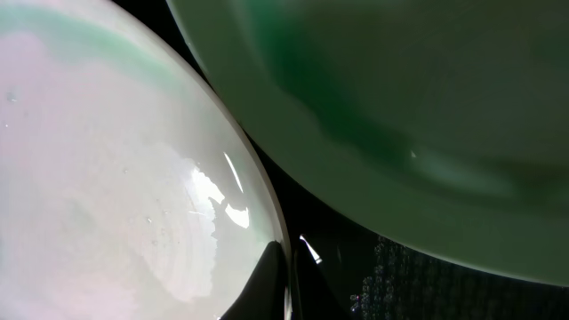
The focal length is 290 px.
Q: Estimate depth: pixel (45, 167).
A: I'd estimate 0.105 metres.
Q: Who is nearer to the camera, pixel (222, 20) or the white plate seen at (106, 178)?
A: pixel (222, 20)
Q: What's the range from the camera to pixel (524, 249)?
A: 0.072 metres or so.
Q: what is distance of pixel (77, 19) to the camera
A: About 0.083 metres.
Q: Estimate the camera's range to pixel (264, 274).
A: Depth: 0.070 metres.
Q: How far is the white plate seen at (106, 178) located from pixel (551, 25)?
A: About 0.139 metres.
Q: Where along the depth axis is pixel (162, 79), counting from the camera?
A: It's about 0.086 metres away.
